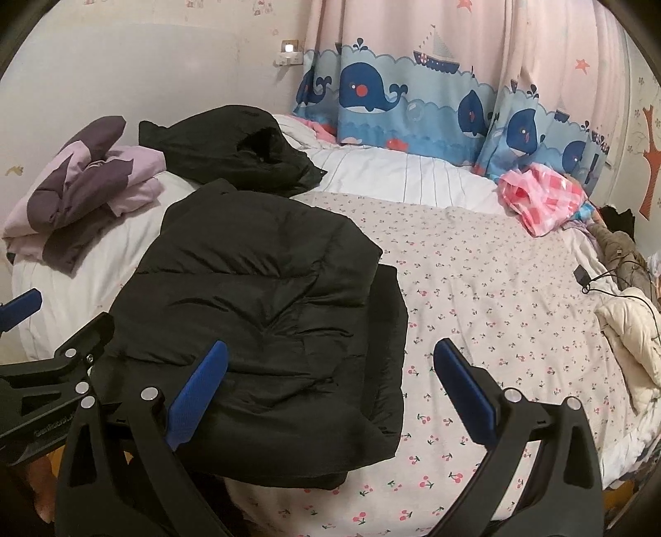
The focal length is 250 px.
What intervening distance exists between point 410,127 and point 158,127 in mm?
969

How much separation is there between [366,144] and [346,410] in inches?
42.34

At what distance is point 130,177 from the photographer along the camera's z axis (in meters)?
0.342

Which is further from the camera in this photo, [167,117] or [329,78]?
[329,78]

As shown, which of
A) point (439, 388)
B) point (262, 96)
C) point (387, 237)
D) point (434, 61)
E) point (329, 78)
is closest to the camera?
point (439, 388)

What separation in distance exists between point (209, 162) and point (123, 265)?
32.9 centimetres

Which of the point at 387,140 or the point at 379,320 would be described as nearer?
the point at 379,320

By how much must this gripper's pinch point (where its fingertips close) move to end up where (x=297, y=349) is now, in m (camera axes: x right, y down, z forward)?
(-0.024, 0.024, 0.050)

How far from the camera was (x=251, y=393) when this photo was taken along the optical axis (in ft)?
0.459

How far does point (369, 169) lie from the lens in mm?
827

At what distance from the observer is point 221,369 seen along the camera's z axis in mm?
101

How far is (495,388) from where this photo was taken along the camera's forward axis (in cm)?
6.7

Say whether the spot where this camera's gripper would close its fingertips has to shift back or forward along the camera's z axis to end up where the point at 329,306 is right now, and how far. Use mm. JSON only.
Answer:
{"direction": "forward", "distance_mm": 90}

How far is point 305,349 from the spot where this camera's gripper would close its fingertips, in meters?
0.060

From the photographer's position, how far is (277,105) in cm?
111.2

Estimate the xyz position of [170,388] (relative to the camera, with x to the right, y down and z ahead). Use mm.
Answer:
(-55, 42, 68)

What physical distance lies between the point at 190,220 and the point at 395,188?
0.649 meters

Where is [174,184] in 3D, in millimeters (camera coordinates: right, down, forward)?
(-385, -208, 527)

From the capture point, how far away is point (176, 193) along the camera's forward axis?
0.520 meters

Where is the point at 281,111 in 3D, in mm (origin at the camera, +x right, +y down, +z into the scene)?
(-245, -811, 1128)

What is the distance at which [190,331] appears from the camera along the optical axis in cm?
15.9

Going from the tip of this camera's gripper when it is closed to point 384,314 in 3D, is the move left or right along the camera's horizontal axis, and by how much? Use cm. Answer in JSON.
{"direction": "right", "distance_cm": 6.7}

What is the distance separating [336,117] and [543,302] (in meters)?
1.051

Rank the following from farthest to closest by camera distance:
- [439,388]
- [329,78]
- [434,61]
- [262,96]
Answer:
1. [262,96]
2. [329,78]
3. [434,61]
4. [439,388]

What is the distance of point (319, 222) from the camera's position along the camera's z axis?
246mm

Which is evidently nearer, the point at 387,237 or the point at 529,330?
the point at 529,330

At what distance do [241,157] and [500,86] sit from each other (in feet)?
3.493
